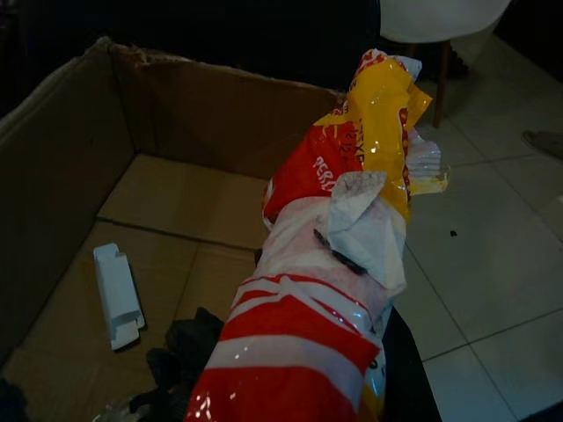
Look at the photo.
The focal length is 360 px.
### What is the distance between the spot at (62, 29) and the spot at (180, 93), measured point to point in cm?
roughly 14.1 centimetres

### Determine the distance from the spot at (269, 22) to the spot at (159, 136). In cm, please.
roughly 20.9 centimetres

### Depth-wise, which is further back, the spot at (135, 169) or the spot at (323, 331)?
the spot at (135, 169)

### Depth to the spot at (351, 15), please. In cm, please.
roughly 41.1 centimetres

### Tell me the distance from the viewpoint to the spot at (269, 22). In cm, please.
roughly 40.7 centimetres

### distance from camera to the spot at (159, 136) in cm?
roughly 48.7 centimetres

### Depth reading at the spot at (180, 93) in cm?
roughly 43.2 centimetres

